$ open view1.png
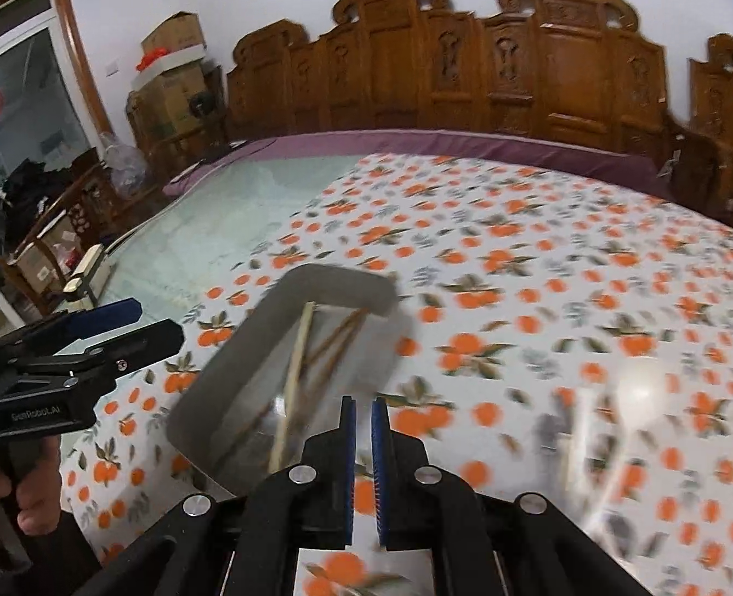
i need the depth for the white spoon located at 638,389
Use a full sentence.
The photo places the white spoon located at 638,389 at a depth of 19.6 centimetres.
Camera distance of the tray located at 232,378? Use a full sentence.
Measured from the camera, the tray located at 232,378 is 28.0 centimetres away.
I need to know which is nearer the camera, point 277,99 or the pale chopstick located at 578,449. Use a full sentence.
For point 277,99 versus the pale chopstick located at 578,449, closer to the camera is the pale chopstick located at 578,449.
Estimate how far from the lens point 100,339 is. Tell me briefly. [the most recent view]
From the lens, point 100,339 is about 41.3 centimetres away.
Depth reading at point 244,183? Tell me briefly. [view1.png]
The range from the camera to point 244,183 is 75.6 centimetres.
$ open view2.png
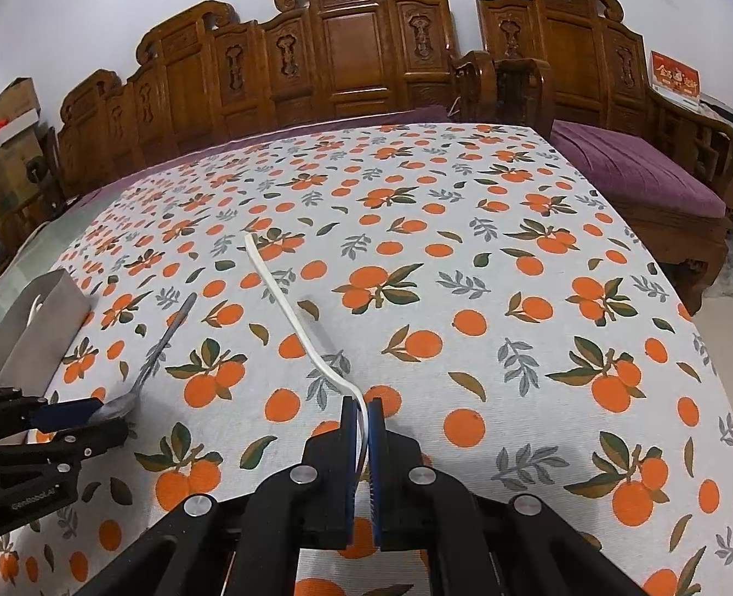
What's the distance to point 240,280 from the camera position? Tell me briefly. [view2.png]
The depth at point 240,280 is 26.6 centimetres.
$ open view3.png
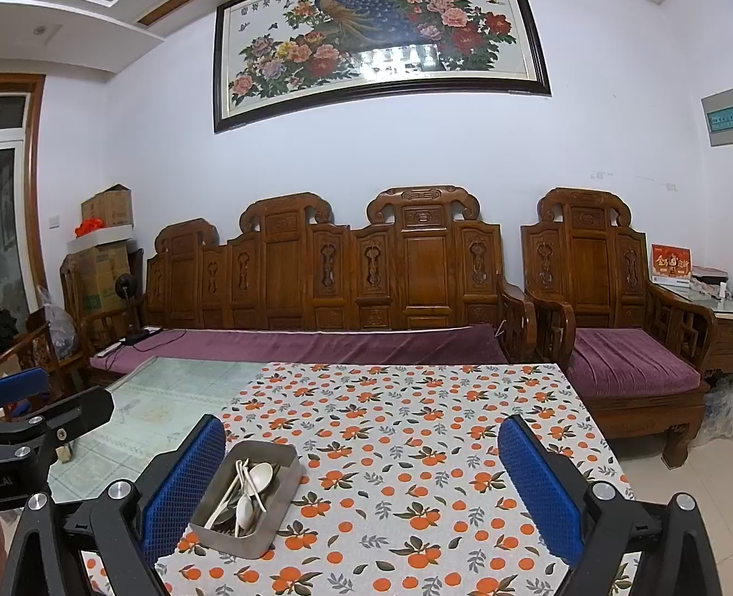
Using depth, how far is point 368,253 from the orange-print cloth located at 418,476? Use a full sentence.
Going straight from point 368,253 to the orange-print cloth located at 418,476 covers 120.3 centimetres.
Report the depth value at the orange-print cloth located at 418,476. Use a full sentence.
From where the picture was taken, the orange-print cloth located at 418,476 is about 49.6 centimetres away.
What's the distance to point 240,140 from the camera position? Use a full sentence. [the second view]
Relative to the camera, point 240,140 sits at a depth of 110.5 centimetres.
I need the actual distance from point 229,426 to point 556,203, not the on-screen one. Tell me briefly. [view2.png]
Straight-line distance, point 229,426 to point 556,203: 34.8 centimetres.
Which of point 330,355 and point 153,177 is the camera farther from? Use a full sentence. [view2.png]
Between point 330,355 and point 153,177, the one lying at greater depth is point 153,177.
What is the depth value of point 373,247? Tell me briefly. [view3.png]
In camera coordinates, point 373,247 has a depth of 158.1 centimetres.
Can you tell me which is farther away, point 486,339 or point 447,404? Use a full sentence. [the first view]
Between point 486,339 and point 447,404, the object deeper in the scene is point 486,339.
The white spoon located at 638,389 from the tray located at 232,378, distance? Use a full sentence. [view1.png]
The tray located at 232,378 lies at a distance from the white spoon located at 638,389 of about 34.7 centimetres.
